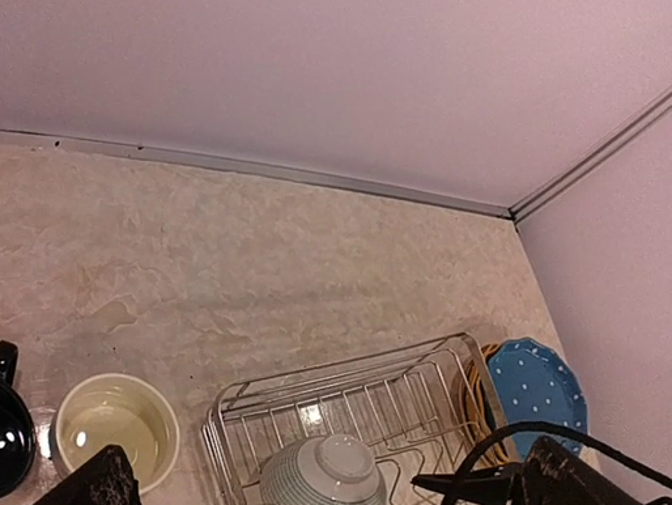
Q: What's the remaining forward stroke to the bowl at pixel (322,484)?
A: 14.3 centimetres
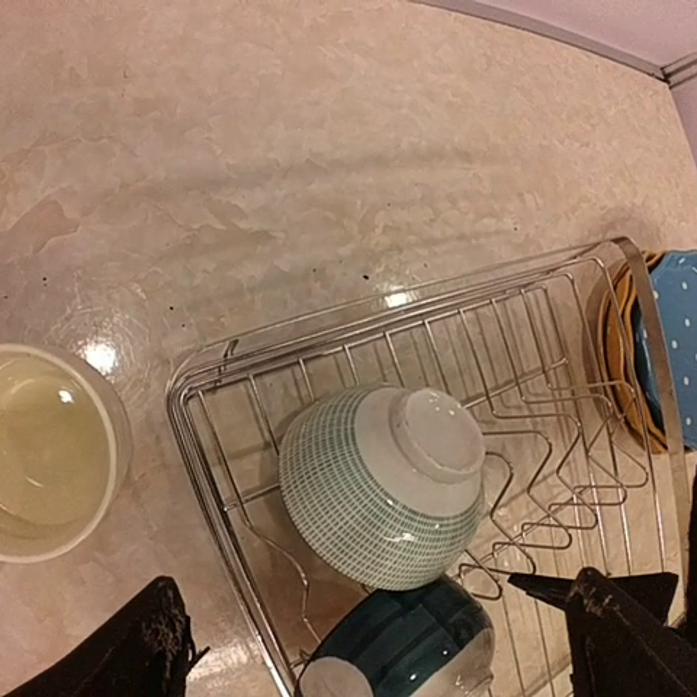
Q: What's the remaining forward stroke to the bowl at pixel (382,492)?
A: 10.0 centimetres
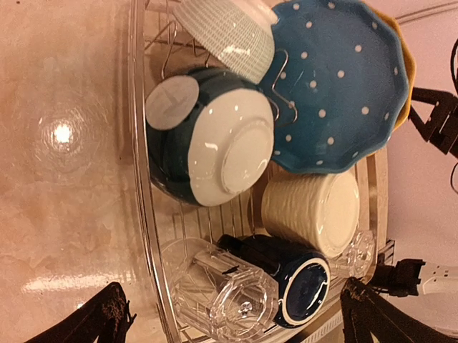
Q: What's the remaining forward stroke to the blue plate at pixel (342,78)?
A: 16.1 centimetres
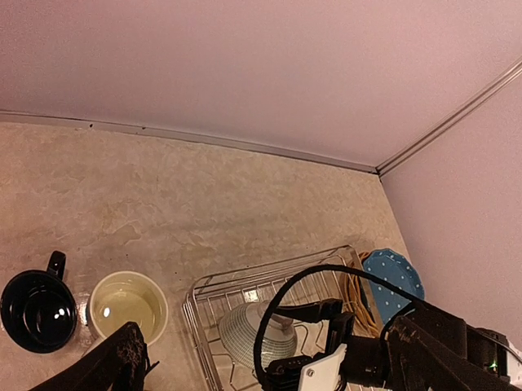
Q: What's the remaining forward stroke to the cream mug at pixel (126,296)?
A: 18.4 centimetres
